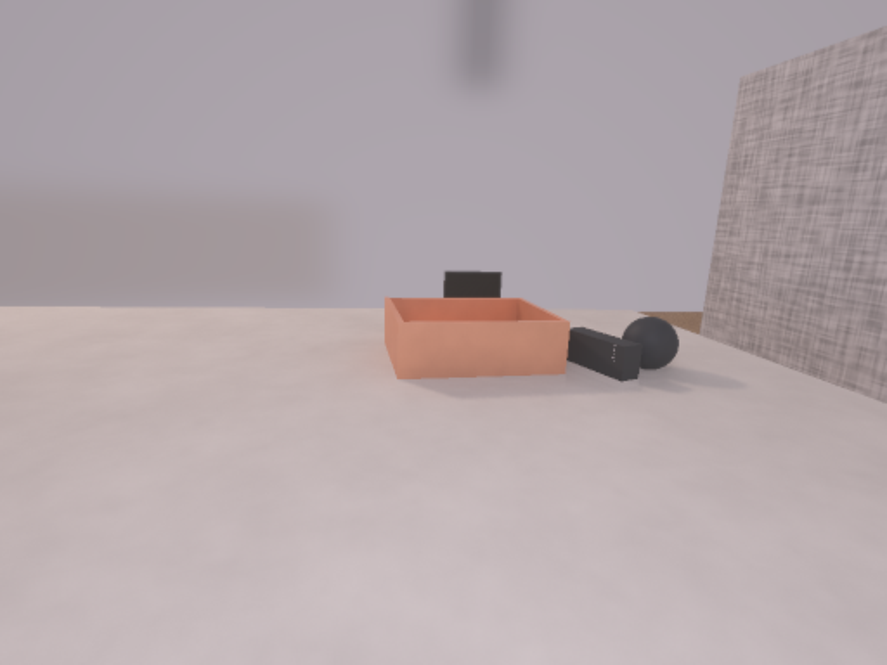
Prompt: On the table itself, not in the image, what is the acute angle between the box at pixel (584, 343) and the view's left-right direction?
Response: 62°

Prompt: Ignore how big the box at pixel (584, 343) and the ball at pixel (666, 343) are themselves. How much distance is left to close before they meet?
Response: 1 centimeter

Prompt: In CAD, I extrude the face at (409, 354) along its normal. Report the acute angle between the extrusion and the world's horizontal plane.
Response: 0°

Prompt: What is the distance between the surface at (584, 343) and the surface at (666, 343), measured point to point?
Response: 8 centimeters

